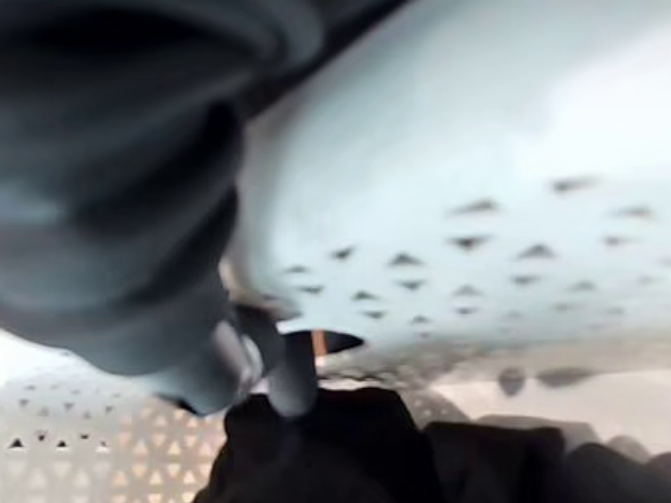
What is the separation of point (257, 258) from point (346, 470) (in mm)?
125

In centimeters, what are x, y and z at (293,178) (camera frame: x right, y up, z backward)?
(-0.6, 1.1, -7.5)

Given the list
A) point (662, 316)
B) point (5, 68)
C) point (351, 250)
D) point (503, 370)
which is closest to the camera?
point (5, 68)

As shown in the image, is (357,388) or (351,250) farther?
(357,388)

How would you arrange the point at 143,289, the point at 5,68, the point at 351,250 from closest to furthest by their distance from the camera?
the point at 5,68 < the point at 143,289 < the point at 351,250

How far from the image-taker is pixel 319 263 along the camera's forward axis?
0.304ft

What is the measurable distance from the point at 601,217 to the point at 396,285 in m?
0.04

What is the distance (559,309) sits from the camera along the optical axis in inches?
4.78

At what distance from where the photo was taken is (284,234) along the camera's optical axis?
84mm

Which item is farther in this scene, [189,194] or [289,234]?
[289,234]

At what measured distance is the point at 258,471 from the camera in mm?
182

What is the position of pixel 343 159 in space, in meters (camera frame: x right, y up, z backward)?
(0.001, 0.013, -0.071)

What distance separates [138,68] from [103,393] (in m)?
0.25

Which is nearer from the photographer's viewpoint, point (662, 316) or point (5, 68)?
point (5, 68)

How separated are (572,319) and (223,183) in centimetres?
10.5

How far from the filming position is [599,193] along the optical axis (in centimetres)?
7.3

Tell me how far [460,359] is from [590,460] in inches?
2.85

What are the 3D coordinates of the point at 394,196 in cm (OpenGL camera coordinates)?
(0.9, 0.8, -7.4)

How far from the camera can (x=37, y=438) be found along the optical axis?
237 mm

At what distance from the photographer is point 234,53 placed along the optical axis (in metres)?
0.05

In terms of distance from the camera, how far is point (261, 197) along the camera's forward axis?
7.8 cm

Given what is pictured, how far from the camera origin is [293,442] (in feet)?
0.61
